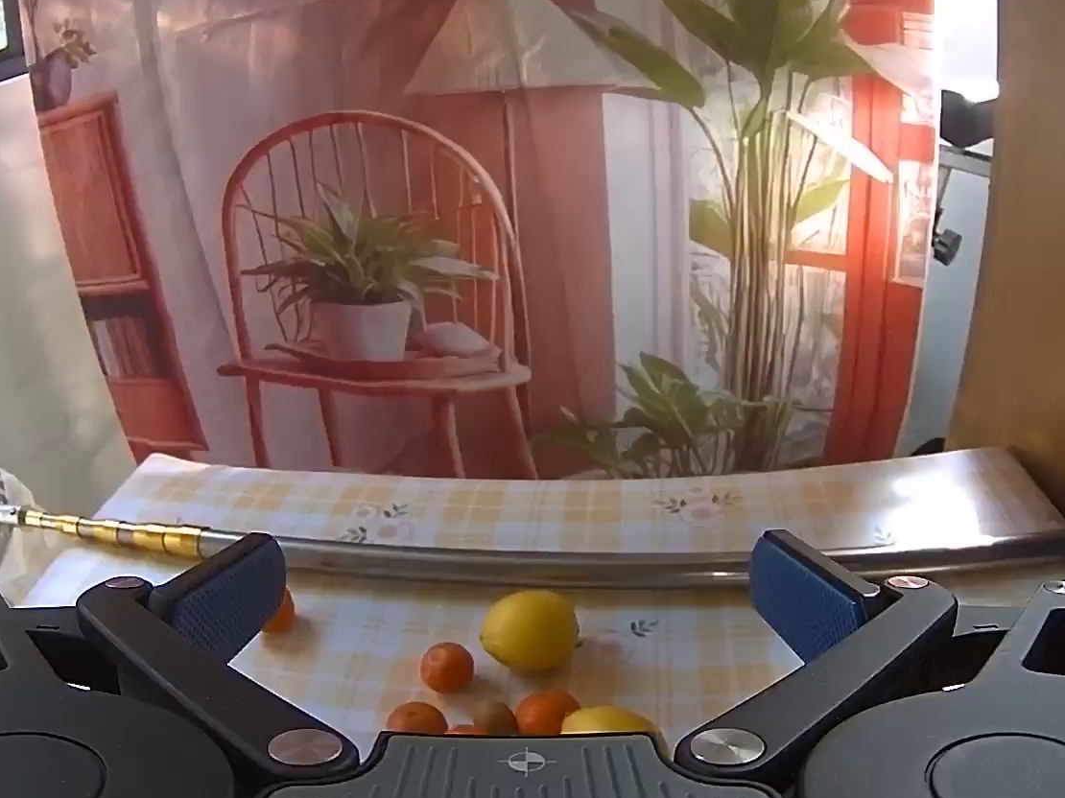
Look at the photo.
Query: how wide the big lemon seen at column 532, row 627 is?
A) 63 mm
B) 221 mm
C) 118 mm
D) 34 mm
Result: A
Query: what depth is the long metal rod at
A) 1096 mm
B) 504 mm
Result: B
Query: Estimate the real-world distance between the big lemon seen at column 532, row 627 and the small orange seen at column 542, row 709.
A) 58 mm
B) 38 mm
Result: A
